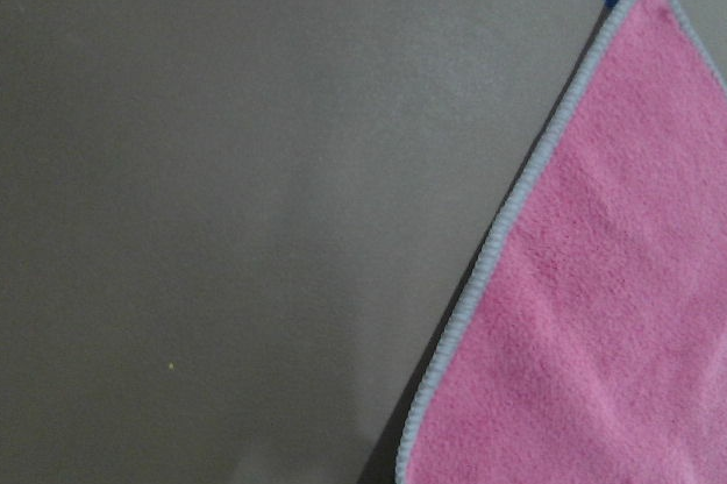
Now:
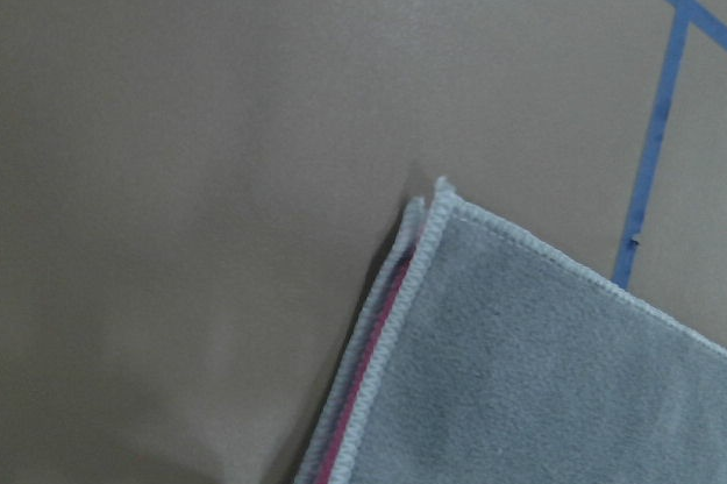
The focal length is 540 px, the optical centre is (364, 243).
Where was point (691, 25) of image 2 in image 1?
out of view
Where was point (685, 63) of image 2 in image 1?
out of view
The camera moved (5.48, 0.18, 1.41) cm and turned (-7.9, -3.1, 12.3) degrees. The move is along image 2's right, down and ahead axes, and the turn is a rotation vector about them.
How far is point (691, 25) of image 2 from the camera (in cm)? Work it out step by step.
Same point in image 1: out of view, so can't triangulate
Depth by eye: about 23.3 cm
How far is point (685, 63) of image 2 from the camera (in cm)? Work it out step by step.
Same point in image 1: out of view, so can't triangulate
Depth by eye: about 23.2 cm
